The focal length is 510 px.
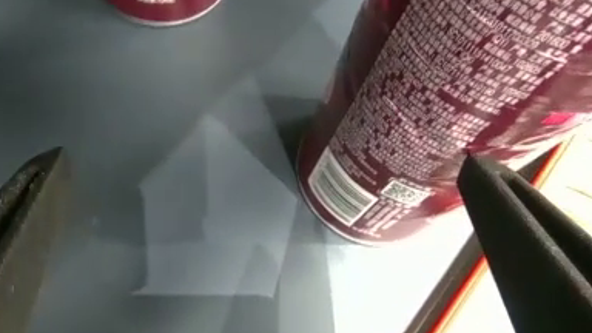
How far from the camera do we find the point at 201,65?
0.23 meters

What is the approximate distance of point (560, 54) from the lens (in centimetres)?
10.2

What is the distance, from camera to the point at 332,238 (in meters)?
0.22

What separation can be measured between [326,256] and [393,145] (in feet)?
0.27

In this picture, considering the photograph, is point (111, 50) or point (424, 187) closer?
point (424, 187)

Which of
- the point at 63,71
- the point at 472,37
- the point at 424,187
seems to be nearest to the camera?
the point at 472,37

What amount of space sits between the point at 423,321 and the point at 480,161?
0.10 m

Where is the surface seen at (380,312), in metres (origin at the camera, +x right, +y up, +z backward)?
(0.034, -0.060, -0.211)

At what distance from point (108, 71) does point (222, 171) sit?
0.07 meters

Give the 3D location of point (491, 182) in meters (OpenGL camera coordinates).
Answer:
(0.044, -0.004, -0.121)

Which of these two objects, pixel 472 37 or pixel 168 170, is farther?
pixel 168 170

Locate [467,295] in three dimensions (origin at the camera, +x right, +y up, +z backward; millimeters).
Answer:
(71, -54, -217)

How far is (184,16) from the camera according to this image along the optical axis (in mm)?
230

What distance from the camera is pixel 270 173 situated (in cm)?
22.1

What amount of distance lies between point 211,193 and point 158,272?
0.04m

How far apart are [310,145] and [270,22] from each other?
84 millimetres

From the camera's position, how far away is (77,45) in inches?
8.52

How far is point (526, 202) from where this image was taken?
11.4 centimetres

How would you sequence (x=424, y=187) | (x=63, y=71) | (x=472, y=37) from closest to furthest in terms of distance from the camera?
(x=472, y=37)
(x=424, y=187)
(x=63, y=71)

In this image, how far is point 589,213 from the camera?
1039 millimetres

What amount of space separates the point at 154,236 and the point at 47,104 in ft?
0.24

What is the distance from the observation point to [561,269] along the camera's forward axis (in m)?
0.09

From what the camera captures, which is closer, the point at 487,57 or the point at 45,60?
the point at 487,57
